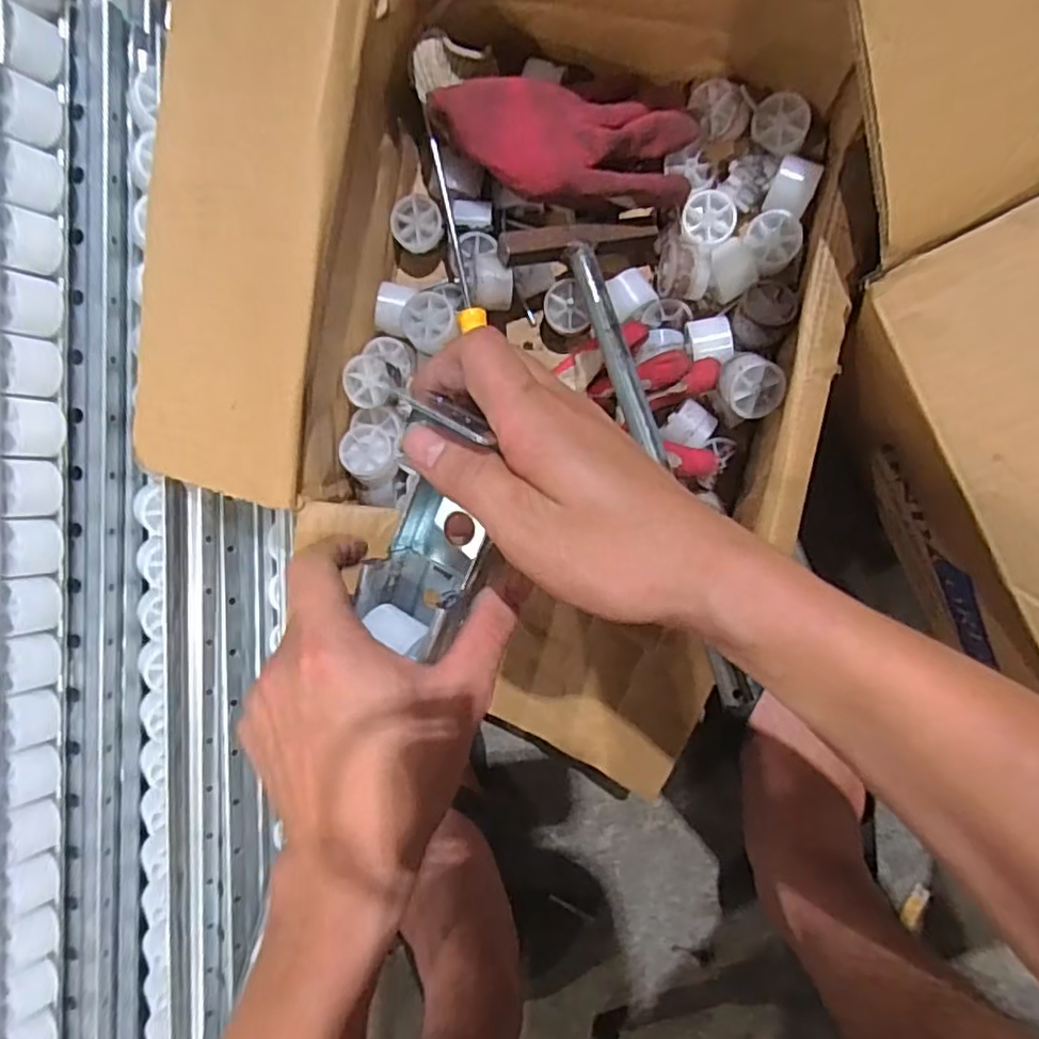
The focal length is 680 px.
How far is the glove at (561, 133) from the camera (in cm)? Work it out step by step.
Opposite edges: (428, 93), (694, 141)
True size ≈ 16.7 cm
Size in pixels = √((694 - 428)² + (141 - 93)²) = 270 px
Distance from the camera = focal length × true size / size in pixels = 680 × 16.7 / 270 = 42.1 cm
